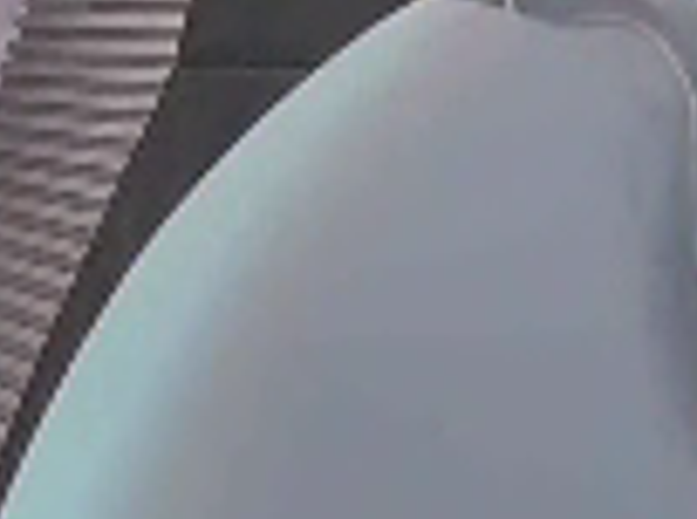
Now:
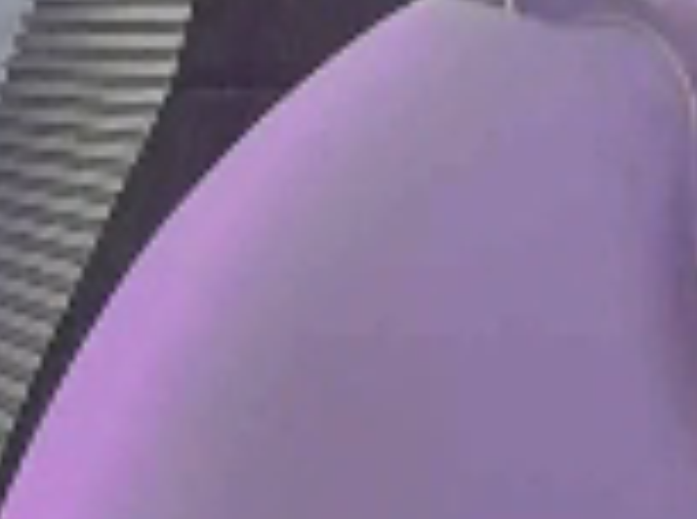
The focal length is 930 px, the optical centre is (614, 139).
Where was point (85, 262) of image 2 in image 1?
[88, 243]
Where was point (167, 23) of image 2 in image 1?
[168, 3]
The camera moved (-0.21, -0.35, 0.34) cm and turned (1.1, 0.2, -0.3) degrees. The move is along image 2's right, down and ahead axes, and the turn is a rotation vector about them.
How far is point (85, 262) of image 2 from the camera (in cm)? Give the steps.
Match in image 1: (88, 243)
Lens distortion: too large to triangulate
Depth ≈ 102.8 cm
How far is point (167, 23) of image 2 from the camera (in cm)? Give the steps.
Match in image 1: (168, 3)
Lens distortion: too large to triangulate
Depth ≈ 115.8 cm
